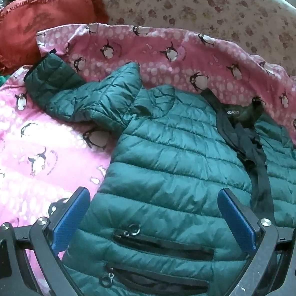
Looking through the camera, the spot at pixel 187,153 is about 8.7 in away.
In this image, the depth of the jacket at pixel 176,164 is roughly 8.0 in.
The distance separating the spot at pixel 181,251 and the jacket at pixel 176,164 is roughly 4.4 in.
